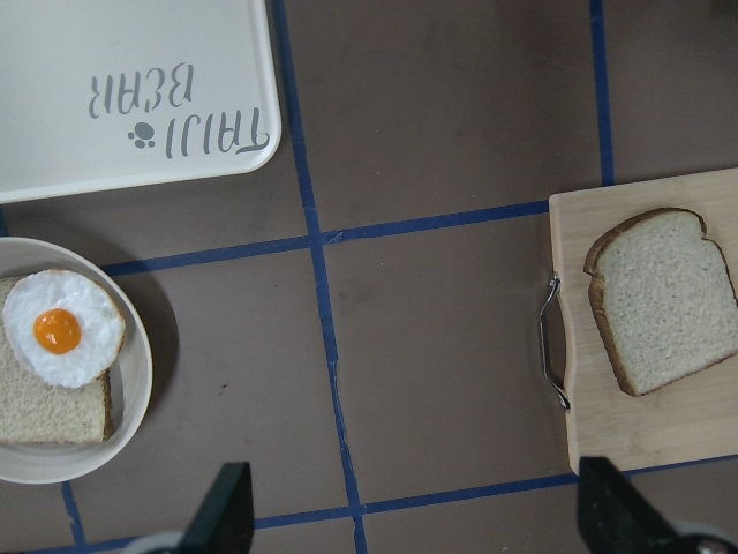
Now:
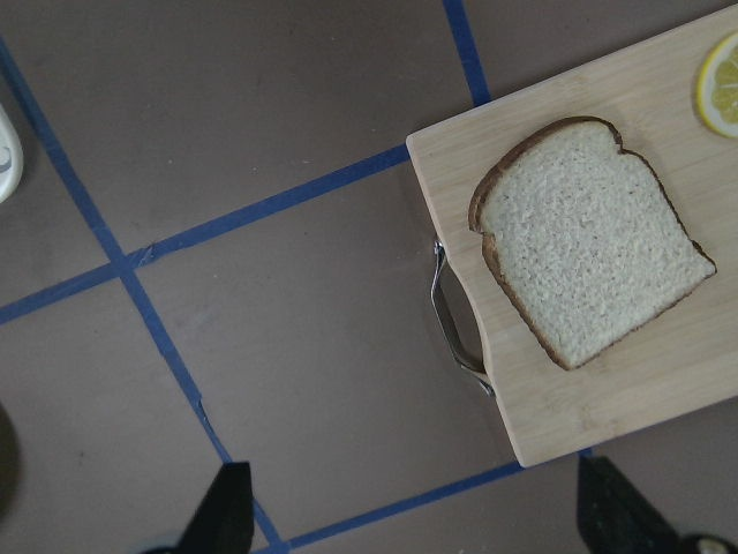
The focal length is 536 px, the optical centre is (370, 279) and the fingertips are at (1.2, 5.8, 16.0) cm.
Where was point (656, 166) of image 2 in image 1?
[726, 255]
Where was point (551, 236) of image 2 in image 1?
[643, 288]
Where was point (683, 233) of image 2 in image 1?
[736, 308]
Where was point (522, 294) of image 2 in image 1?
[614, 327]
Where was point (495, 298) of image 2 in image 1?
[588, 328]
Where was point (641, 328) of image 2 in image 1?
[695, 374]
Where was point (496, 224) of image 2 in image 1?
[607, 270]
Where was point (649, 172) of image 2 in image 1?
[721, 257]
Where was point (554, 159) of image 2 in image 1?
[656, 233]
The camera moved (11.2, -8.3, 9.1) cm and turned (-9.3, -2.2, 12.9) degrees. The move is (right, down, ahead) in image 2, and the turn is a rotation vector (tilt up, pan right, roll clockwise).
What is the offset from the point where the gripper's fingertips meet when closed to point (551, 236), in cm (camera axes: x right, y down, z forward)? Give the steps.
Match in image 1: (643, 288)
Lens distortion: small
Corrected for the turn = (643, 288) rotated by (9.3, 2.2, -12.9) degrees = (660, 134)
Shift in x = 660 - 551 = 109 px
Pixels from centre = 660 - 370 = 290 px
Depth = (focal length * move right - pixels from centre * move ahead) / shift = (536 * 11.2 - 290 * 9.1) / 109 = (6003.2 - 2639) / 109 = 3364.2 / 109 = 30.9 cm
Right of the camera = (x - centre x) * depth / focal length = (551 - 370) * 30.9 / 536 = 10.4 cm
Down from the camera = (y - centre y) * depth / focal length = (236 - 279) * 30.9 / 536 = -2.5 cm
From the fingertips = (right, down, depth) - fingertips = (10.4, -2.5, 30.9) - (1.2, 5.8, 16.0) = (9.2, -8.3, 14.9) cm
If I closed now, would that point be between the fingertips? no
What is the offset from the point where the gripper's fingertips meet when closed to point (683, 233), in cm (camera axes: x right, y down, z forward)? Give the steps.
Match in image 1: (736, 308)
Lens distortion: small
Corrected for the turn = (736, 308) rotated by (9.3, 2.2, -12.9) degrees = (761, 132)
Shift in y = 132 - 233 = -101 px
Pixels from centre = 132 - 279 = -147 px
Depth = (focal length * move down - pixels from centre * move ahead) / shift = (536 * (-8.3) - (-147) * 9.1) / (-101) = (-4448.8 - (-1337.7)) / (-101) = -3111.1 / (-101) = 30.8 cm
Right of the camera = (x - centre x) * depth / focal length = (683 - 370) * 30.8 / 536 = 18.0 cm
Down from the camera = (y - centre y) * depth / focal length = (233 - 279) * 30.8 / 536 = -2.6 cm
From the fingertips = (right, down, depth) - fingertips = (18.0, -2.6, 30.8) - (1.2, 5.8, 16.0) = (16.8, -8.4, 14.8) cm
If I closed now, would that point be between the fingertips? no
